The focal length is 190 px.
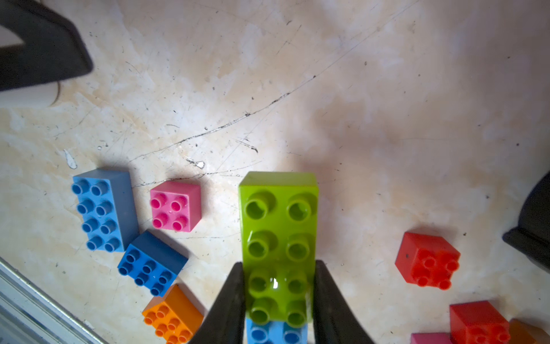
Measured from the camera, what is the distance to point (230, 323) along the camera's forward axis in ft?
0.198

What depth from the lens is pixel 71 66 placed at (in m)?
0.066

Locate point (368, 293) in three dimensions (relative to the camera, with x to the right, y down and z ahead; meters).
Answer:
(0.087, 0.109, 0.182)

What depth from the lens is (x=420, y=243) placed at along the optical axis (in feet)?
0.492

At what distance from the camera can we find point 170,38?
0.453ft

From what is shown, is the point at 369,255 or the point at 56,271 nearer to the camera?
the point at 369,255

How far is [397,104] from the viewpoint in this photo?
0.138m

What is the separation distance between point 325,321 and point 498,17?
0.191 m

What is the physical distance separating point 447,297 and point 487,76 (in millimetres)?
175

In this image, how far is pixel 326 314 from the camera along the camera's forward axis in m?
0.060

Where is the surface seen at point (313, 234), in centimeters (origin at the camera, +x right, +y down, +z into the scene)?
(1.5, 2.5, 7.8)

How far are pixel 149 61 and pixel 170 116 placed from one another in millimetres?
38

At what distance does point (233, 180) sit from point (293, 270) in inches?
3.85

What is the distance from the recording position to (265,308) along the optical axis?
0.074 meters

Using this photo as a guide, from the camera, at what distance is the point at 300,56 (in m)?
0.134

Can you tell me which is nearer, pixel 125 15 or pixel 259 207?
pixel 259 207

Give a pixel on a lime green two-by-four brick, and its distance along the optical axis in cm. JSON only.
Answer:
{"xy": [278, 226], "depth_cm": 7.8}

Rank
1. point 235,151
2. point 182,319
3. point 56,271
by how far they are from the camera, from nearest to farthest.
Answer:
point 235,151 < point 182,319 < point 56,271
